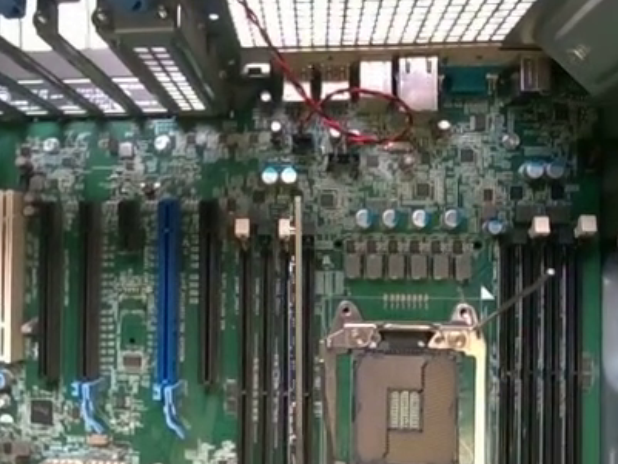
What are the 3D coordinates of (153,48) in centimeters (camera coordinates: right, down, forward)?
(-5.5, -6.4, 21.2)

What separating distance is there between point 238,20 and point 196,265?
0.120 metres

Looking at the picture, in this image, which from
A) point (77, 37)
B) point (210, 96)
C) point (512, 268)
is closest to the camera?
point (77, 37)

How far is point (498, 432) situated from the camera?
11.61 inches

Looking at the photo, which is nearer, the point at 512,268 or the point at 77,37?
the point at 77,37

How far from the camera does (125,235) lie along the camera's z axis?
0.291 meters

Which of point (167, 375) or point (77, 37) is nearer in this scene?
point (77, 37)

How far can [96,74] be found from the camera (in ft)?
0.789

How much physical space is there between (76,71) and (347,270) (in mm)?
150

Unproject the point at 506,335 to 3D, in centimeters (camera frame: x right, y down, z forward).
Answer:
(9.3, 4.9, 29.4)

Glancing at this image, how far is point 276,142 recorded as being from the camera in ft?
1.000

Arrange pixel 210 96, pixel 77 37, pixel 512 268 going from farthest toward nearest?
pixel 512 268
pixel 210 96
pixel 77 37

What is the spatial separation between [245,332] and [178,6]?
0.518 feet

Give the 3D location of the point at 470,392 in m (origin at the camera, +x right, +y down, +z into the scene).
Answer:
(0.077, 0.077, 0.296)

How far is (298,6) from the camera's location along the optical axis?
22.8 cm

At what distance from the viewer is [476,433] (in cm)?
29.4

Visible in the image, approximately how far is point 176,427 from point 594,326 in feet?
0.668

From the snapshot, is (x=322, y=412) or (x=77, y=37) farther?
(x=322, y=412)

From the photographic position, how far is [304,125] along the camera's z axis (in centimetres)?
27.6

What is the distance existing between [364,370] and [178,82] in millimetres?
159

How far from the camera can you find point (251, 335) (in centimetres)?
29.7

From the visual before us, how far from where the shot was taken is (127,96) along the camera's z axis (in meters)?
0.273

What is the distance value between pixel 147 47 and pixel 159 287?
0.125 m
